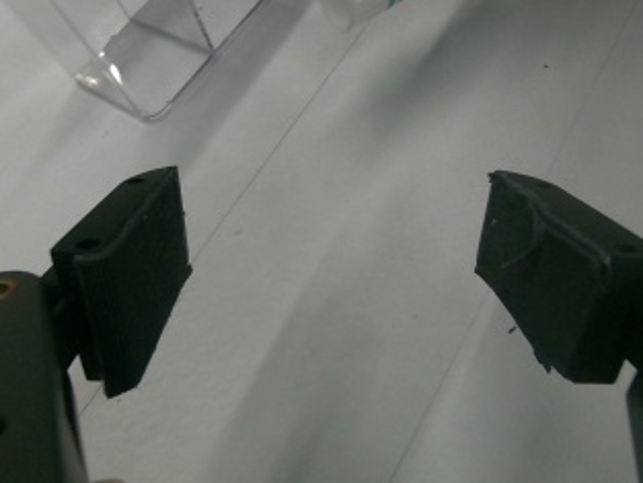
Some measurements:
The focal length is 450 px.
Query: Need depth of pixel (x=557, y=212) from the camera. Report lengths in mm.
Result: Roughly 87 mm.
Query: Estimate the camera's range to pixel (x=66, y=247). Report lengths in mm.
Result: Estimated at 74 mm.
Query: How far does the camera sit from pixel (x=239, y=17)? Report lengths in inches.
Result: Pixel (x=239, y=17) sits about 8 in away.
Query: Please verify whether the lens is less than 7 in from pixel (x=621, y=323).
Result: yes
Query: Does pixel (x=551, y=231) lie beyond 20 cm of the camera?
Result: no
